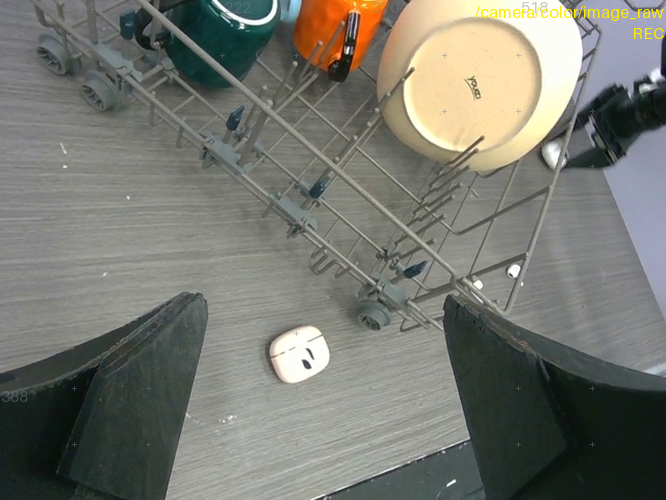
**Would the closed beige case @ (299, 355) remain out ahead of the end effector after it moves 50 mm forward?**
Yes.

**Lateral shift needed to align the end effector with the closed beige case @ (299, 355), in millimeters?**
Compared with the fingertips, the closed beige case @ (299, 355) sits off to the side by 27 mm to the left.

